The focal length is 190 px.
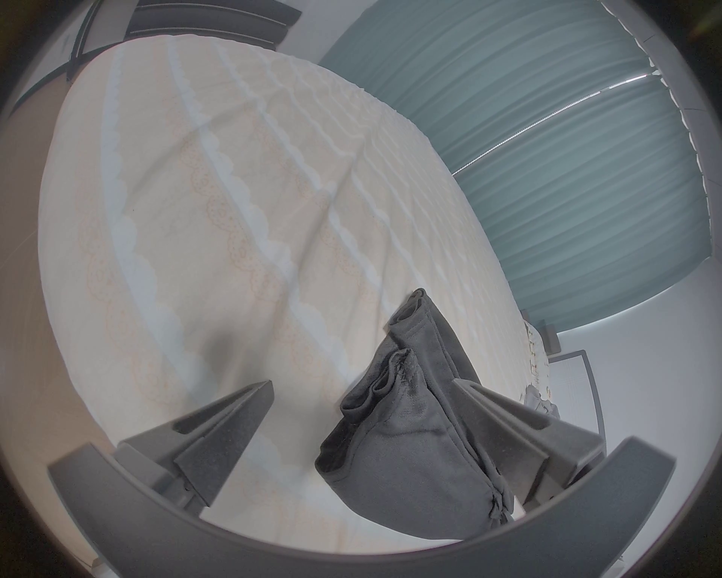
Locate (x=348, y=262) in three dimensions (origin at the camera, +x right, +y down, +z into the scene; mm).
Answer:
(-9, -23, 167)

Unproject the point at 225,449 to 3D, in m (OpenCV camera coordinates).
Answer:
(-0.049, 0.058, 0.049)

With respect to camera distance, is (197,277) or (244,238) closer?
(197,277)

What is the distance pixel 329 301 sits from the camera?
0.464ft

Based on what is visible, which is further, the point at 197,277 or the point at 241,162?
the point at 241,162

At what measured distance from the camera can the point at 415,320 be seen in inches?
6.55

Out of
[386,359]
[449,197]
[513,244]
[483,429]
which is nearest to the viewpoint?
[483,429]

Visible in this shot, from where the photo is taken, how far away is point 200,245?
0.294 feet

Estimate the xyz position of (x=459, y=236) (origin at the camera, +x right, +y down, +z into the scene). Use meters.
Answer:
(0.265, -0.139, 0.474)

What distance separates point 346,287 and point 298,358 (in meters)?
0.068

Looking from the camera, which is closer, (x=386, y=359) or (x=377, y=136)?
(x=386, y=359)

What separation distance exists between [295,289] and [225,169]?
0.342 feet

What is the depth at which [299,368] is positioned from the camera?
0.110 m

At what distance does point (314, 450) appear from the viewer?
0.095 m

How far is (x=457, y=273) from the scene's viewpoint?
13.87 inches

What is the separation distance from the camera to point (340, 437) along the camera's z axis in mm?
110

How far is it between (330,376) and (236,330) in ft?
0.216

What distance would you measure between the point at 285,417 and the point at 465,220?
759mm

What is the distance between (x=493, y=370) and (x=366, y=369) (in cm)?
37.6

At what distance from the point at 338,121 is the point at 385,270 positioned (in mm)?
271

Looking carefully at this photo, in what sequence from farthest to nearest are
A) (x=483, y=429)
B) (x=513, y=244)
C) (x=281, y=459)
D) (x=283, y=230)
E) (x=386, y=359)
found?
1. (x=513, y=244)
2. (x=386, y=359)
3. (x=283, y=230)
4. (x=281, y=459)
5. (x=483, y=429)

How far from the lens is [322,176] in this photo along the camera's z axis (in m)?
0.177

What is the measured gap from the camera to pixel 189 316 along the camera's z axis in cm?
7.8
